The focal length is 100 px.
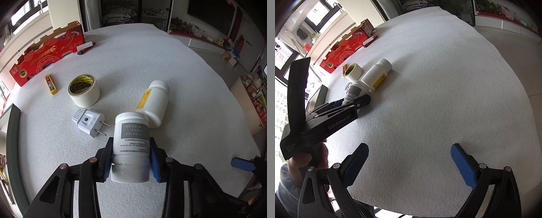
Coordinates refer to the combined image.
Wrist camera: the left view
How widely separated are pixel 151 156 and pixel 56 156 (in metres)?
0.13

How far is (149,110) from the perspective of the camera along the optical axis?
4.34 inches

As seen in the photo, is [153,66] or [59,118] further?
[153,66]

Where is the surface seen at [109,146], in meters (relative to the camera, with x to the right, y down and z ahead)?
(-0.021, 0.031, 0.096)

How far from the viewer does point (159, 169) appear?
0.07 m

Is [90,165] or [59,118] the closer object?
[90,165]

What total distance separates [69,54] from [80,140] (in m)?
0.29

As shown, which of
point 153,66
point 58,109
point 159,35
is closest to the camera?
point 58,109

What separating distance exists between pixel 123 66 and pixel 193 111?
6.36 inches

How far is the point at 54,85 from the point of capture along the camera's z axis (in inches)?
6.59

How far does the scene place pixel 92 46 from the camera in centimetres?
25.9

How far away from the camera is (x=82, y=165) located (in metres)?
0.07

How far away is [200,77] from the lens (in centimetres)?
19.7

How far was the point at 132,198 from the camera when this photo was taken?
9.3cm

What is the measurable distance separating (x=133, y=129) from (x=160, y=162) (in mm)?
40

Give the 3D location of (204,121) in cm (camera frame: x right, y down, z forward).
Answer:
(12.5, 1.2, 14.2)

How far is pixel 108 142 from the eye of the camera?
101mm
